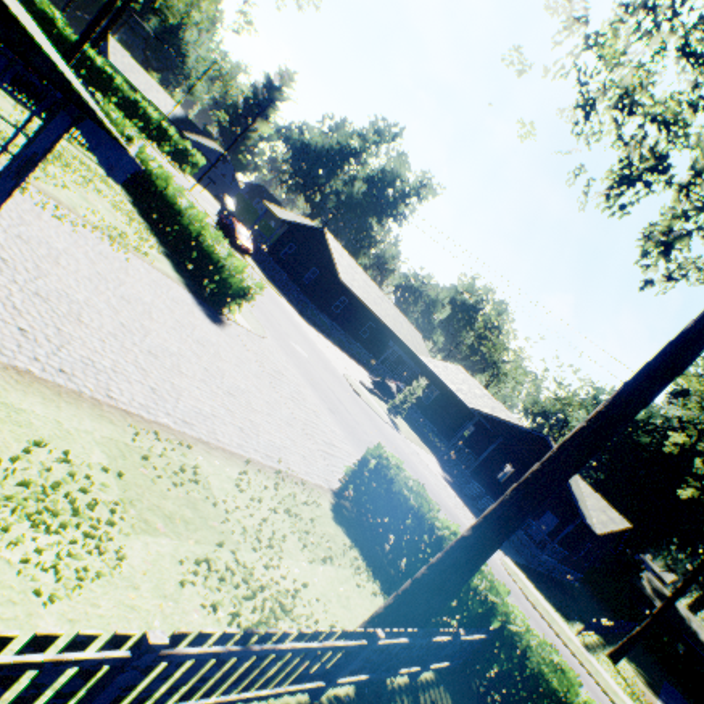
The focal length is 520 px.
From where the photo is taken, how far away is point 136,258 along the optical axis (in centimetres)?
1832

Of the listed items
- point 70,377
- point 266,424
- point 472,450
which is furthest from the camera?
point 472,450

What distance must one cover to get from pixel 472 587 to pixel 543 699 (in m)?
2.56

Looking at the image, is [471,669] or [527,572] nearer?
[471,669]

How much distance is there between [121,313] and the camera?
13129 millimetres

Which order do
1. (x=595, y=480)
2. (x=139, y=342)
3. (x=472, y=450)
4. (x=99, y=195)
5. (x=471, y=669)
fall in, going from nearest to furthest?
(x=471, y=669) → (x=139, y=342) → (x=99, y=195) → (x=472, y=450) → (x=595, y=480)

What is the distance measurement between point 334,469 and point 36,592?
1093 cm

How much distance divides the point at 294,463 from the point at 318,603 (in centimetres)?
515

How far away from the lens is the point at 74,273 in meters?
13.0

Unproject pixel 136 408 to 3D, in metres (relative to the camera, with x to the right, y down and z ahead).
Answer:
(-3.81, 1.08, 9.71)

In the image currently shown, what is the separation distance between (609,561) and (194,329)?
5272 centimetres

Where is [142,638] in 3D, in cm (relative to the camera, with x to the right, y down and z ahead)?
(-156, 218, 388)

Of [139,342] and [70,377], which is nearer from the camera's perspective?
[70,377]

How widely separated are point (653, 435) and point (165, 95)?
78838mm

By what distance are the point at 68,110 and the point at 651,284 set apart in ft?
30.5

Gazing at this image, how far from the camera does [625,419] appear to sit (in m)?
7.65

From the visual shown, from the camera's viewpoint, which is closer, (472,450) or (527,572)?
(527,572)

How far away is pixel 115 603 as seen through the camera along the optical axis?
18.6 ft

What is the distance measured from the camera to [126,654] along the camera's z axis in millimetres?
3835

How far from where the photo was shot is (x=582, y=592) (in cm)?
4147

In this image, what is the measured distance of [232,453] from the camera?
1117 centimetres

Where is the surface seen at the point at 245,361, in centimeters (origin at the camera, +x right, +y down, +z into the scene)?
(-352, 45, 1819)

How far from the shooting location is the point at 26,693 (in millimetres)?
3569
